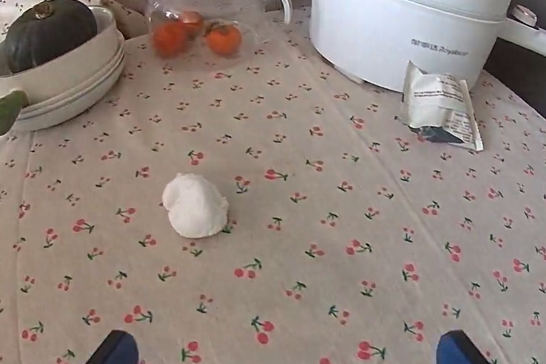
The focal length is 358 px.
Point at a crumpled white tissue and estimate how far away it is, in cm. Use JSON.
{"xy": [194, 213], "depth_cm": 21.9}
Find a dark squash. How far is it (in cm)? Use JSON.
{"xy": [55, 43], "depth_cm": 23.7}
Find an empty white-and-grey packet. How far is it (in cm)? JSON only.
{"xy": [442, 111], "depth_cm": 28.9}
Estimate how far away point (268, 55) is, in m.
0.369
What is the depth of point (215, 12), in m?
0.318
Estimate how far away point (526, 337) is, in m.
0.210
